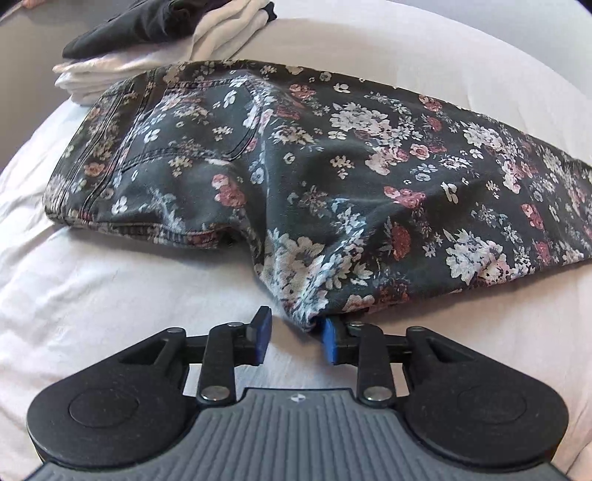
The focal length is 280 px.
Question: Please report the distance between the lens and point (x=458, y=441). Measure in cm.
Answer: 3.8 centimeters.

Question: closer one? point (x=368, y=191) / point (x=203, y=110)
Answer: Point (x=368, y=191).

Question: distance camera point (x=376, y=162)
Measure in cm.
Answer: 17.7 centimeters.

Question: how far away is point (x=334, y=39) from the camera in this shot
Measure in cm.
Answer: 35.6 centimeters.

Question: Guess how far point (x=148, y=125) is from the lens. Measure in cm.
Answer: 19.8 centimeters.

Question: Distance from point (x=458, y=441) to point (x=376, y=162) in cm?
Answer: 17.2 centimeters.

